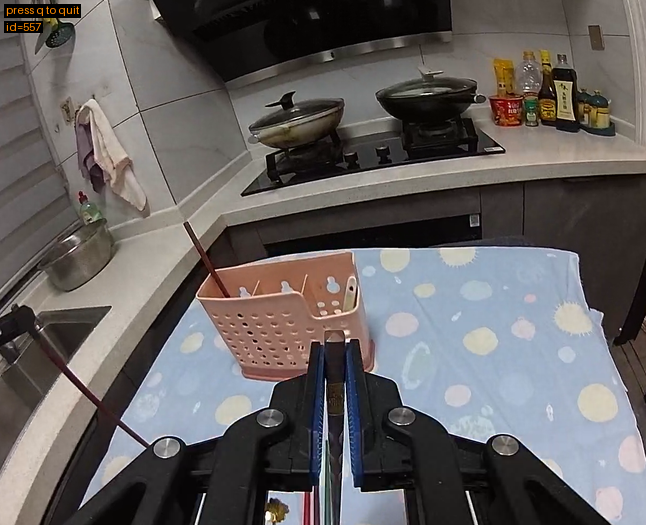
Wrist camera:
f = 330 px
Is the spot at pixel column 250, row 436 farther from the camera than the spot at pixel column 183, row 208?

no

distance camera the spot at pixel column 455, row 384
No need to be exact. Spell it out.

thirty-five centimetres

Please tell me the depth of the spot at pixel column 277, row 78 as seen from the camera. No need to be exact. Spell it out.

one hundred nineteen centimetres

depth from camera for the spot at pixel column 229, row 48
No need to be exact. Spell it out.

one hundred one centimetres

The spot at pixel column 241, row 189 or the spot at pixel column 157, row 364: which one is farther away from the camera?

the spot at pixel column 241, row 189

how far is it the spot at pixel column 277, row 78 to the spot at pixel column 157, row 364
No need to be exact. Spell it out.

one hundred fourteen centimetres

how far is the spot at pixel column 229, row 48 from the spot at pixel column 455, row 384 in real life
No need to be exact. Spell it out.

one hundred twenty-four centimetres

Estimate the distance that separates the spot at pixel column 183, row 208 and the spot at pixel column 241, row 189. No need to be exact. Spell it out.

twenty centimetres

